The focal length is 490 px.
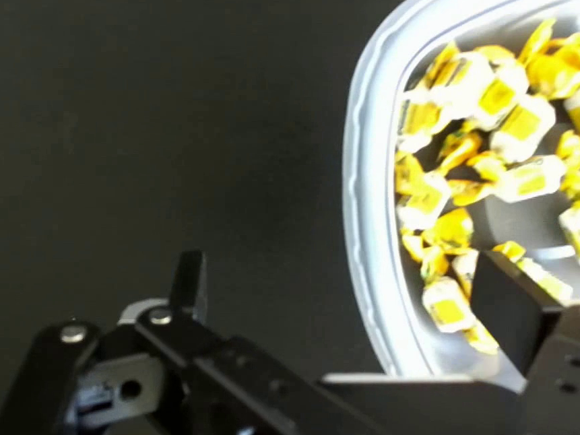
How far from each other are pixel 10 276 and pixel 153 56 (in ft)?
0.41

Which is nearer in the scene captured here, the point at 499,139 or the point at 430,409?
the point at 430,409

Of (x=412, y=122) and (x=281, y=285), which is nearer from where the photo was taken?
(x=412, y=122)

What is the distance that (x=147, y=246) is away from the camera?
8.87 inches

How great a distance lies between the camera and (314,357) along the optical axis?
238mm

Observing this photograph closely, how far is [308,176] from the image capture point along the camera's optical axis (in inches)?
8.62

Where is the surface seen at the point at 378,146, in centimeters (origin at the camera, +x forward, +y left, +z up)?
(15.8, -2.7, 2.2)

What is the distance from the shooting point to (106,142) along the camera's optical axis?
21.5 centimetres

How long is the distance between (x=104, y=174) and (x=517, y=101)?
0.17m

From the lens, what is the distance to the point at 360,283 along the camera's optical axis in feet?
0.56

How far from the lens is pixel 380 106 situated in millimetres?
157

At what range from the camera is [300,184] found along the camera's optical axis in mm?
220

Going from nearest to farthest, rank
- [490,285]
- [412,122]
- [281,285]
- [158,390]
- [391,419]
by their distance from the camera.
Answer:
1. [391,419]
2. [158,390]
3. [490,285]
4. [412,122]
5. [281,285]

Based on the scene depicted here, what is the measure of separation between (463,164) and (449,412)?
0.456 ft

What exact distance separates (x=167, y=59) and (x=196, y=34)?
0.053 feet

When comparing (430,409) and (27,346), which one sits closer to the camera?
(430,409)

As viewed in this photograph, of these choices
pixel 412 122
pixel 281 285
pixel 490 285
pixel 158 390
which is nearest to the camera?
pixel 158 390

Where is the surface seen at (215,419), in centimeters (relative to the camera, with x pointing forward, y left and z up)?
(9.6, 1.5, -4.0)

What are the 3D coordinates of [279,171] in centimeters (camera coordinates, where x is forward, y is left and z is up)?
(21.8, 0.5, 2.0)

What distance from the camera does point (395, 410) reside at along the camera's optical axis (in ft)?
0.29

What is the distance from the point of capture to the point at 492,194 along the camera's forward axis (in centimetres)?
21.4

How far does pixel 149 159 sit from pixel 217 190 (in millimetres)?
33

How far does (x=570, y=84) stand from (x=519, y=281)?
0.10 meters
